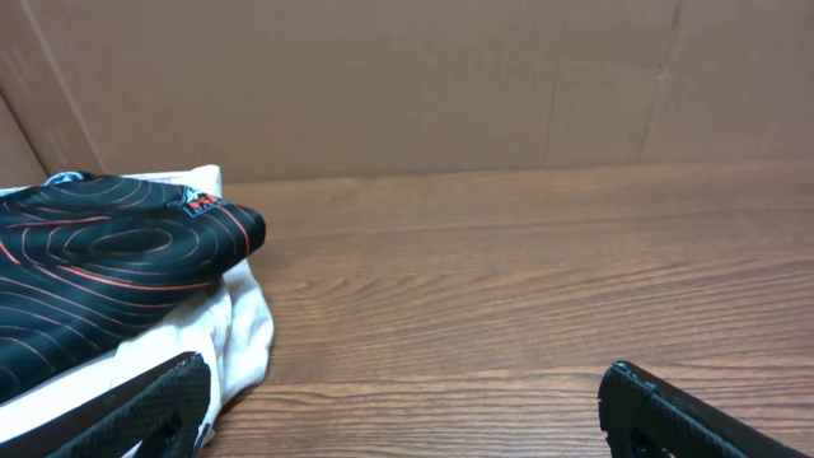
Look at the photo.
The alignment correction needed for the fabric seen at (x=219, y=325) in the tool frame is 5.2 in left and 4.5 in down.
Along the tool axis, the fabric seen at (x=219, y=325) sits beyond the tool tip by 6.2 in.
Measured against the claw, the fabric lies left.
